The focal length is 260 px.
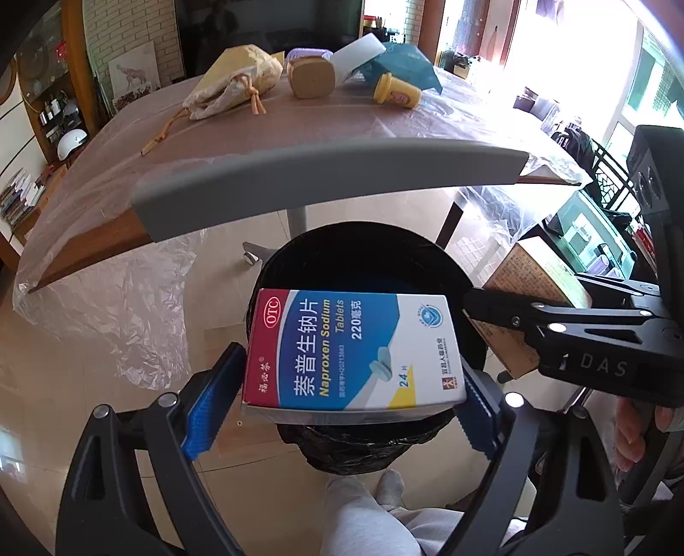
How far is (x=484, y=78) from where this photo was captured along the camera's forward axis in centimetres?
160.4

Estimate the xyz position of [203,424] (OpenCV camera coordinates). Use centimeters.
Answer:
(-4.2, 4.5, 6.5)

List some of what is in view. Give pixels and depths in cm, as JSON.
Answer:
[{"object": "plastic-covered wooden table", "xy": [299, 128], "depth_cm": 17.7}, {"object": "cloth pouch", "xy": [235, 81], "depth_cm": 16.9}, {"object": "grey bar", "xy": [324, 175], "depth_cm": 13.9}, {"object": "yellow cup", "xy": [395, 89], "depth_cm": 19.7}, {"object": "gold box", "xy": [529, 273], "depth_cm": 10.3}, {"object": "tan jar", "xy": [309, 79], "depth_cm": 20.1}]

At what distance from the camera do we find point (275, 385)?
0.073 meters

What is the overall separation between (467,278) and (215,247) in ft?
3.582

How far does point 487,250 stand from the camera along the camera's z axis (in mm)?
1233

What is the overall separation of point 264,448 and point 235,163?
474 millimetres

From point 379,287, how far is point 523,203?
13.80 inches

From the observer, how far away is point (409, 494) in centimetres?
61.5

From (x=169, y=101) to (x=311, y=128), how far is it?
28.3 cm

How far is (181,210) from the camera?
0.126 m

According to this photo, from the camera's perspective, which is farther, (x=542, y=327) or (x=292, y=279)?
(x=292, y=279)

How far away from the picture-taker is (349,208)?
4.190 feet

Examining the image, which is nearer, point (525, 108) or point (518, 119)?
point (518, 119)

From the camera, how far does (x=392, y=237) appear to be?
28.5 cm

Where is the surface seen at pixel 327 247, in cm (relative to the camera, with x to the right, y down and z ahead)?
(-1.2, -3.6, 28.6)

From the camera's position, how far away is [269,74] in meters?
0.202

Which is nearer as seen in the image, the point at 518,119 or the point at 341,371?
the point at 341,371
